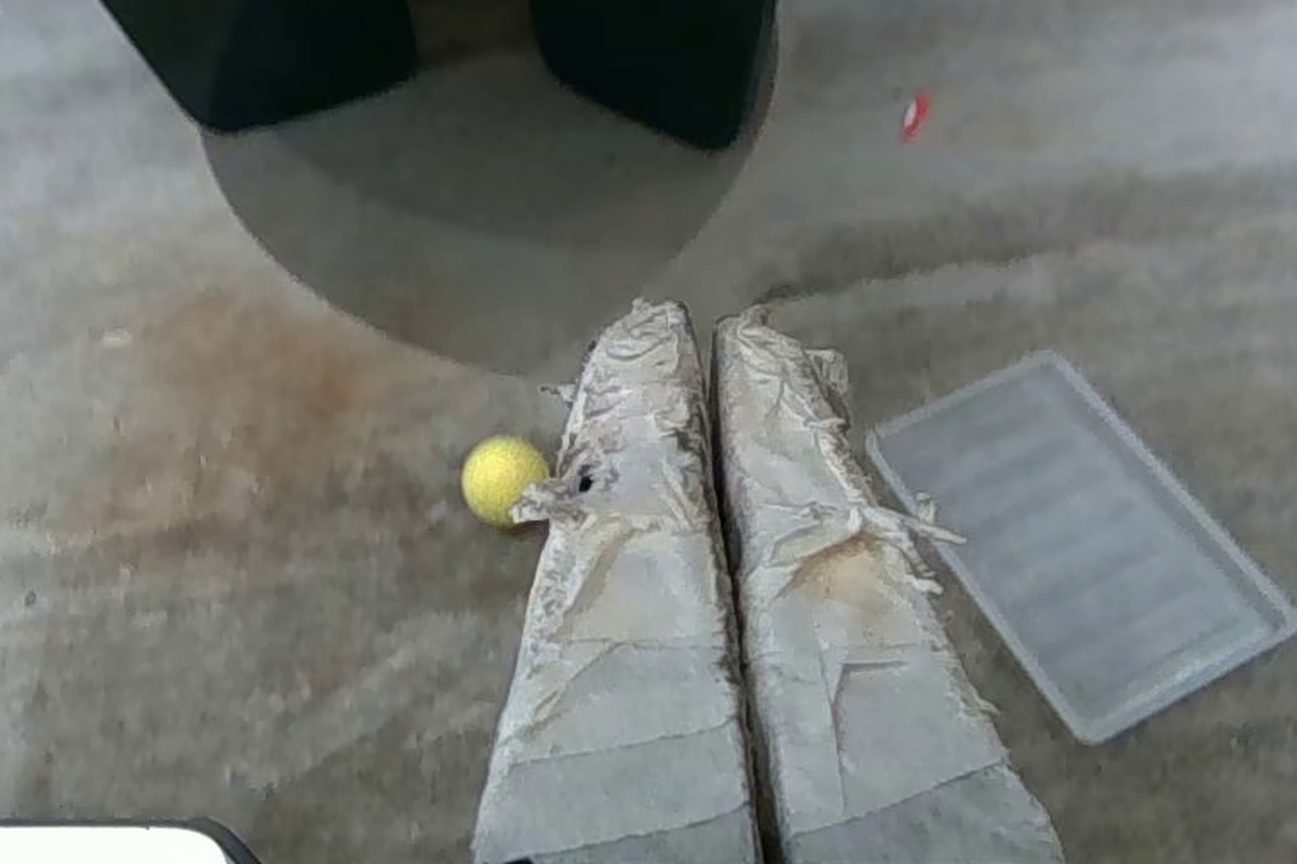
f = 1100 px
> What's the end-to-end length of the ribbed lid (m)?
0.273
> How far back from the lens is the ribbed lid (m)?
0.801
